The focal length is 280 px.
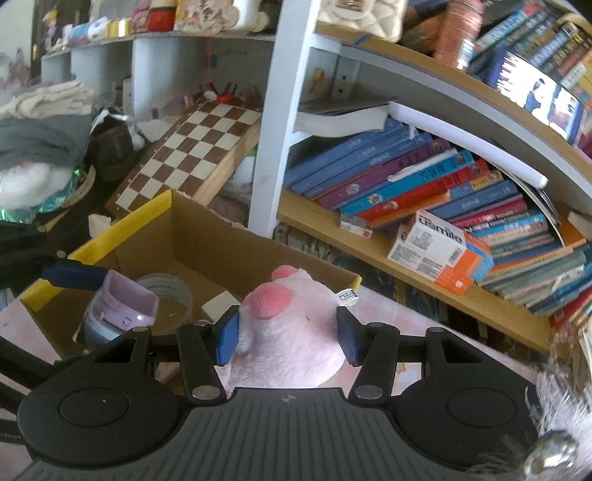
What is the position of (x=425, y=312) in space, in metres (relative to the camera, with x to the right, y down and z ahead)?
(0.272, 0.127, 0.482)

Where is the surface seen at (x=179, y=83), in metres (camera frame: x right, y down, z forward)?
(-0.283, -0.432, 0.599)

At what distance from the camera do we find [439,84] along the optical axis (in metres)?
0.31

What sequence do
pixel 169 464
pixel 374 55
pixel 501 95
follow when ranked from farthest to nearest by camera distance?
1. pixel 374 55
2. pixel 501 95
3. pixel 169 464

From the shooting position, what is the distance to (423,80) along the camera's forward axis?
0.32m

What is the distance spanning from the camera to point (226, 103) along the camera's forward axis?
444 mm

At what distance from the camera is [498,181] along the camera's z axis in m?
0.31

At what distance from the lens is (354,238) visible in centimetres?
43.1

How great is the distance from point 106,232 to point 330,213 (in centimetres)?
34.9

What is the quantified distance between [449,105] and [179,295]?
57.5cm

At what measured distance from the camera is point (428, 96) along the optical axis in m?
0.44

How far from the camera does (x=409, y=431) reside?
4.0 centimetres

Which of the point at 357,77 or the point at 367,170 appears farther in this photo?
the point at 357,77

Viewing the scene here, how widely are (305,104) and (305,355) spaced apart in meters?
0.41

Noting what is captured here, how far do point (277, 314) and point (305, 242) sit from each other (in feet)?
1.25

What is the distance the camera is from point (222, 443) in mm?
38

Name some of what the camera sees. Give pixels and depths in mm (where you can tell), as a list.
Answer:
- pink plush toy (292, 333): 122 mm
- white-and-orange carton (439, 248): 356 mm
- small white block (218, 302): 305 mm
- white tag (348, 295)

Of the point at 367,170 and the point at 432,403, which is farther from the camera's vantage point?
the point at 367,170
